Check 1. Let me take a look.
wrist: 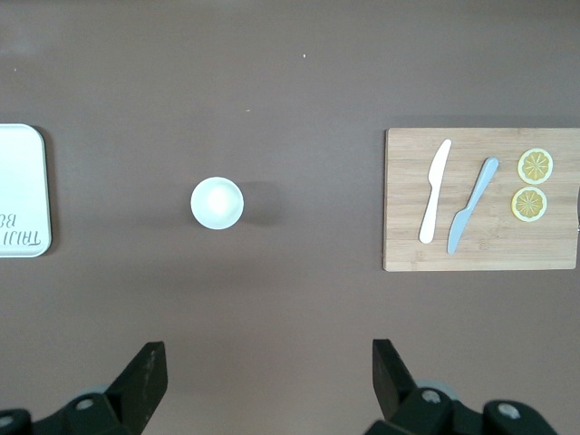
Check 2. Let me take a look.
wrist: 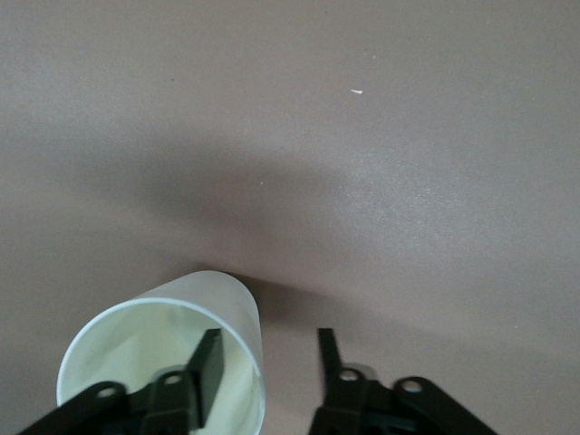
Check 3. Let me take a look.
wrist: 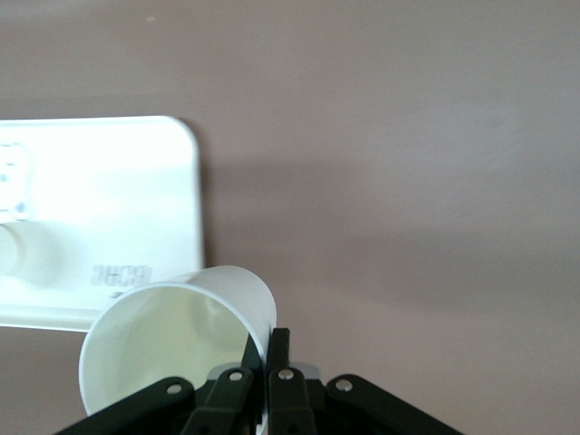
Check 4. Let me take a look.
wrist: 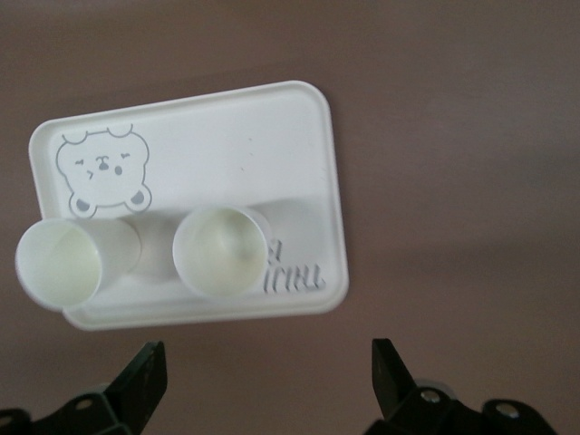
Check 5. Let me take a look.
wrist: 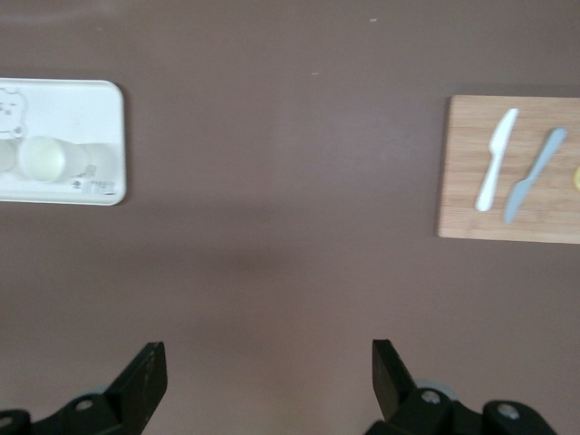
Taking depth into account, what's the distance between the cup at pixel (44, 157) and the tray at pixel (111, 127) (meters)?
0.118 meters
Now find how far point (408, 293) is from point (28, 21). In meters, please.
0.831 meters
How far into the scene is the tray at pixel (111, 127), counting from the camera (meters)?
0.628 meters
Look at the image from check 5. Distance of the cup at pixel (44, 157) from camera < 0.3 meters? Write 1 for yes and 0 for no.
0
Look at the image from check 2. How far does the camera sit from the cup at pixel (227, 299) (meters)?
0.149 meters
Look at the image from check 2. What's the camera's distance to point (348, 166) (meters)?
0.195 meters
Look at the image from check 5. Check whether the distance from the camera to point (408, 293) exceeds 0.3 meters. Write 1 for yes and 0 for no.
1
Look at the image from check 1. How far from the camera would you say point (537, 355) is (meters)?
0.617 meters
